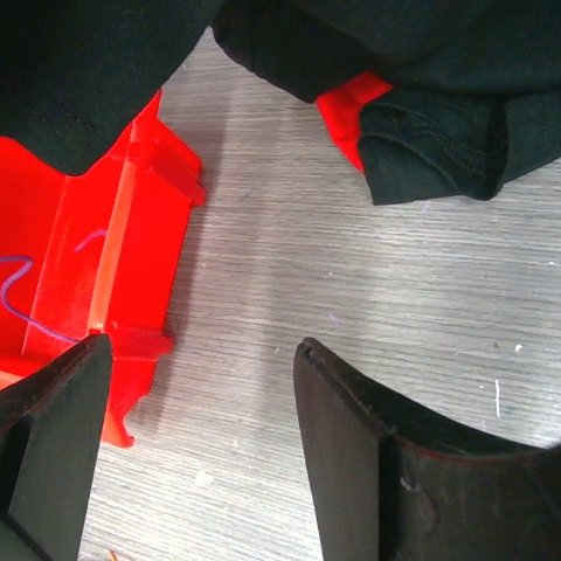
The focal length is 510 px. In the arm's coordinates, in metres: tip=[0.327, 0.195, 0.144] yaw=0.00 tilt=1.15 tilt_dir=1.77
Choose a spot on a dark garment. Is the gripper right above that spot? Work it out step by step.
Dark garment: at (516, 75)
Where the gripper would land: (301, 373)
Offset right in the picture ≈ 0.108 m
Offset up in the picture ≈ 0.120 m
Picture right, in the arm's axes = (cos(yaw), sin(yaw)) = (cos(0.00), sin(0.00)) = (1.000, 0.000)
Picture up, in the arm's axes = (-sin(yaw), cos(yaw)) = (0.000, 1.000)
Move = offset right × picture right + offset up × picture up = 0.108 × (1.000, 0.000) + 0.120 × (0.000, 1.000) = (0.108, 0.120) m
New position = tip + move = (0.327, 0.195) + (0.108, 0.120) = (0.435, 0.315) m
Length of the move = √(0.108² + 0.120²) = 0.161 m
Lined up (within 0.02 m)? 0.161 ≥ 0.02, so no
